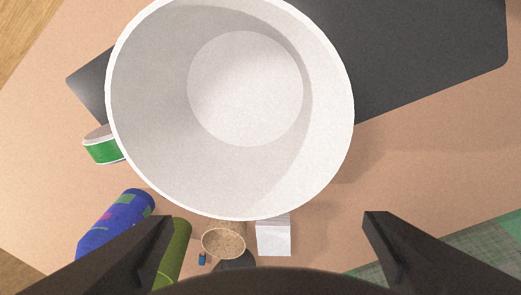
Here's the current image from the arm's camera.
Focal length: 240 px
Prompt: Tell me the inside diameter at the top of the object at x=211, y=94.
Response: 21 cm

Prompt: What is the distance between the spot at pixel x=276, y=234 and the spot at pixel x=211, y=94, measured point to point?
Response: 24 cm

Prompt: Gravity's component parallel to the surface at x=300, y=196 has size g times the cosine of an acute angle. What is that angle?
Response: 14°

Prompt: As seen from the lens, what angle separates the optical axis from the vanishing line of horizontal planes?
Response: 61°

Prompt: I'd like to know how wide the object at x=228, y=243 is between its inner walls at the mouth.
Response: 7 cm

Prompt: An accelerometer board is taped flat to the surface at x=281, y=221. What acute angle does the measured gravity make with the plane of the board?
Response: 0°

